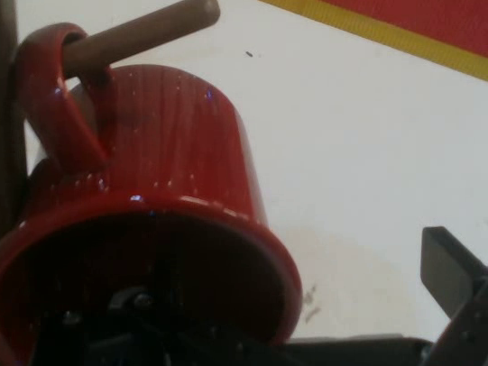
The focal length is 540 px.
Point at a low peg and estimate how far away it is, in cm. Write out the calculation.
Position in the image: (140, 32)
Opposite edges: (63, 64), (218, 5)
Size in pixels = √((218 - 63)² + (64 - 5)²) = 166 px
True size ≈ 4.8 cm
Distance from the camera = focal length · true size / size in pixels = 540 · 4.8 / 166 = 15.6 cm
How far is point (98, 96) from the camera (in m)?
0.193
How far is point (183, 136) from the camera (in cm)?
18.0
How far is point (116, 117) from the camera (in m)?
0.183
